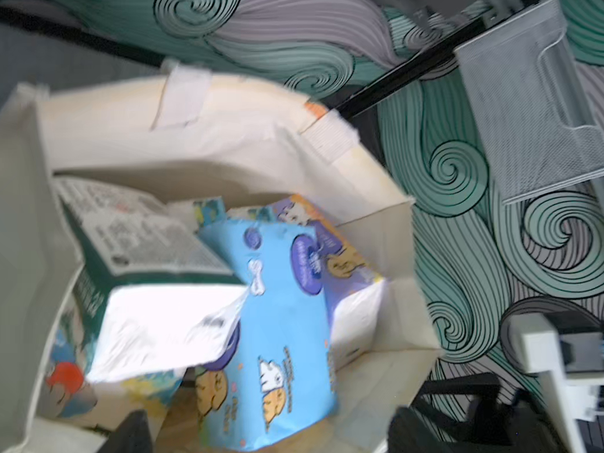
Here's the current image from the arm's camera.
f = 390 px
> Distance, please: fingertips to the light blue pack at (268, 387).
0.190 m.
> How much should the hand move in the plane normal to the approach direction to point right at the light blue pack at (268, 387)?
0.001 m to the left, 0.144 m down.
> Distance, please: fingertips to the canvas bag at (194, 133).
0.218 m.
